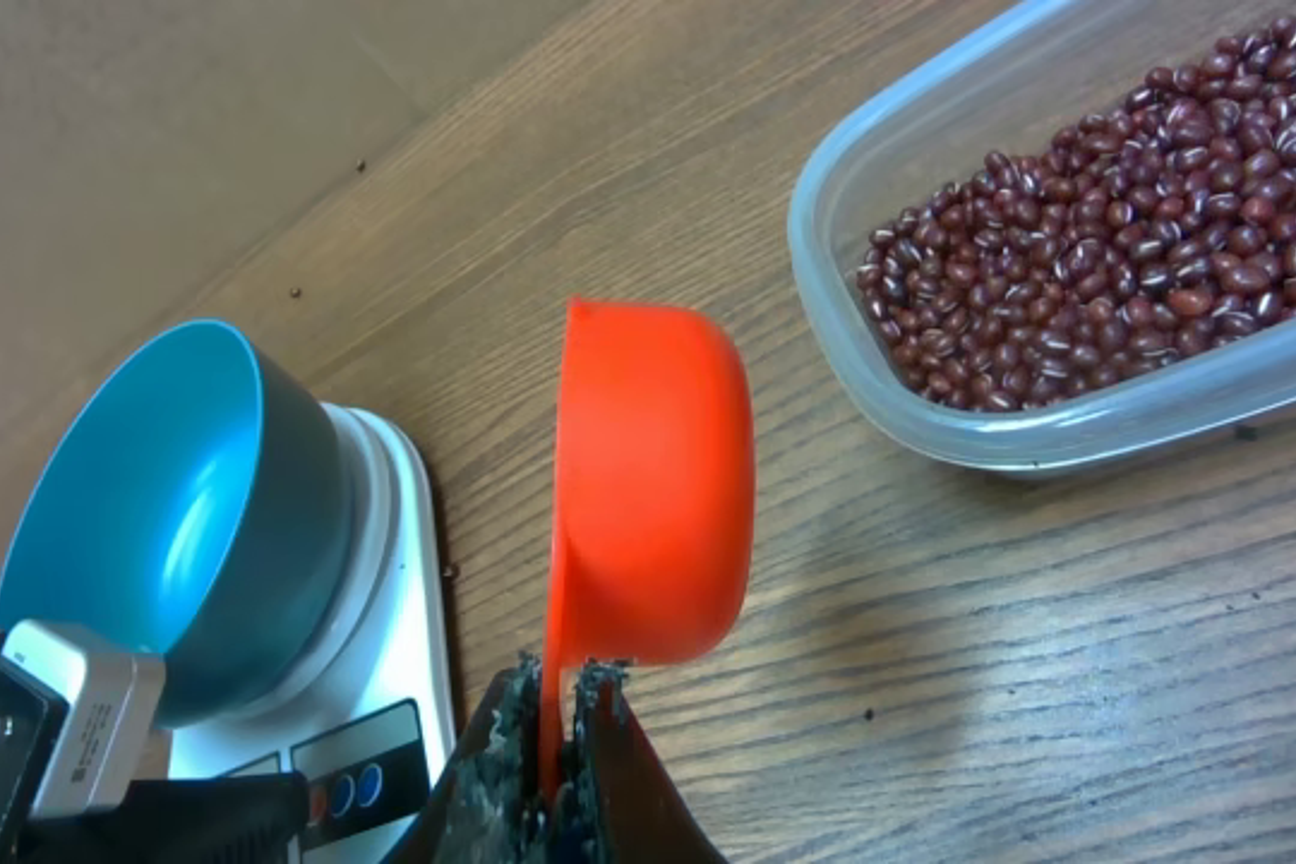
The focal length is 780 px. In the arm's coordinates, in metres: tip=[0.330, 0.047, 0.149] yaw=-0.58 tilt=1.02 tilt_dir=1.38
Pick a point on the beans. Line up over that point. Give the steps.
Beans: at (1112, 217)
Where the gripper would land: (873, 785)
Error right in the picture ≈ 0.091 m
Error up in the picture ≈ 0.126 m
Picture right, in the arm's axes = (cos(yaw), sin(yaw)) = (cos(-0.58), sin(-0.58)) = (0.836, -0.548)
Picture up, in the arm's axes = (-sin(yaw), cos(yaw)) = (0.548, 0.836)
Move = error right × picture right + error up × picture up = 0.091 × (0.836, -0.548) + 0.126 × (0.548, 0.836) = (0.145, 0.055) m
Goal = tip + move = (0.330, 0.047) + (0.145, 0.055) = (0.475, 0.102) m
Length of the move = √(0.145² + 0.055²) = 0.155 m
Lined up before moving (within 0.02 m)? 0.155 ≥ 0.02, so no
